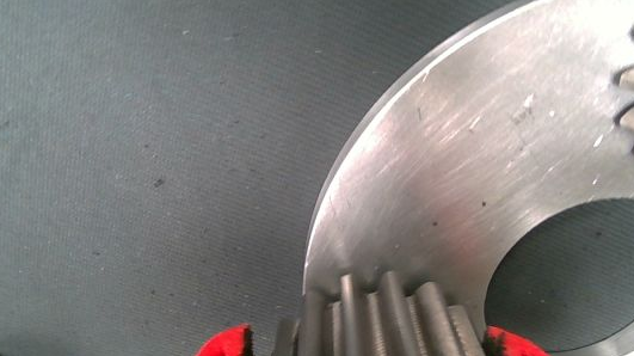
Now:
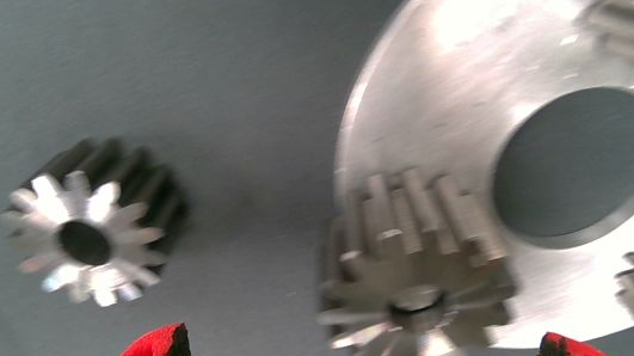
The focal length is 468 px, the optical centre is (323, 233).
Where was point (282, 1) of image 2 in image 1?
[93, 203]
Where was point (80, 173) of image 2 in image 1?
out of view
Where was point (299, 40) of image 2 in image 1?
[123, 235]
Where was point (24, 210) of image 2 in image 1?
out of view
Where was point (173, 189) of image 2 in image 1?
out of view
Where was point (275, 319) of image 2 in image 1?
out of view
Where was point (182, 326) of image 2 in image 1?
on the gripper
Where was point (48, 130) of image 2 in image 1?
out of view
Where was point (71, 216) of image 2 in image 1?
out of view
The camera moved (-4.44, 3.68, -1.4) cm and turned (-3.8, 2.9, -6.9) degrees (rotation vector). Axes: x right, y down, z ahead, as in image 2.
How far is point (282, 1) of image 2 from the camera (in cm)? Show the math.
Match in image 1: (93, 203)
Lens distortion: small
Without the rotation = (93, 203) rotated by (3.8, -2.9, 6.9) degrees = (68, 141)
Disparity in x = 68 − 282 = -214 px
Pixels from centre = 68 − 323 = -255 px
Depth = (focal length × move right − pixels from centre × move ahead) / disparity = (468 × (-4.44) − (-255) × (-1.4)) / (-214) = (-2077.92 − 357) / (-214) = -2434.92 / (-214) = 11.4 cm
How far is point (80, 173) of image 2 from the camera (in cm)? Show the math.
Match in image 1: out of view, so can't triangulate
Depth by eye ≈ 11.3 cm
